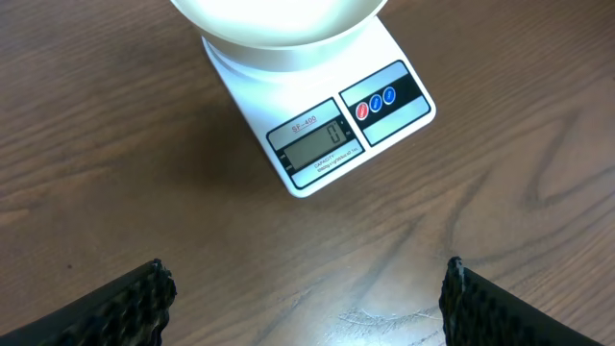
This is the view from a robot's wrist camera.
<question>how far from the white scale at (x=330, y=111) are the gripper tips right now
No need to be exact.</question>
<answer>19 cm</answer>
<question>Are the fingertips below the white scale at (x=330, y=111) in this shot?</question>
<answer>yes</answer>
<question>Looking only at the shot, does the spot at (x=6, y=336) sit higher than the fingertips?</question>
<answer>no</answer>
